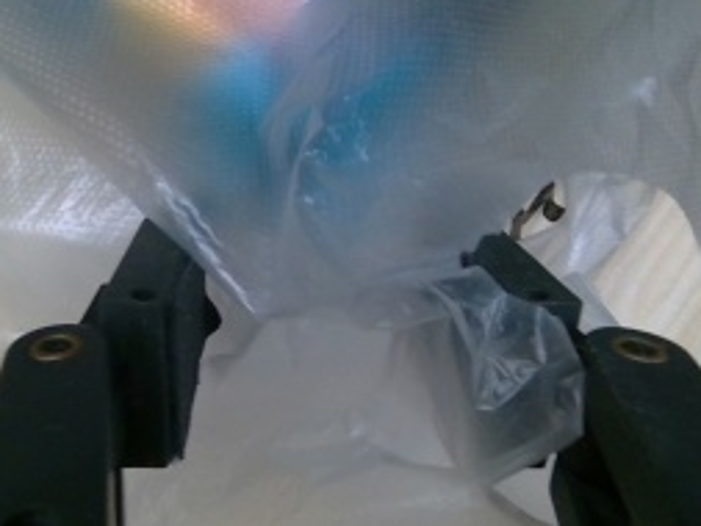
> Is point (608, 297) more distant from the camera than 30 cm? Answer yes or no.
No.
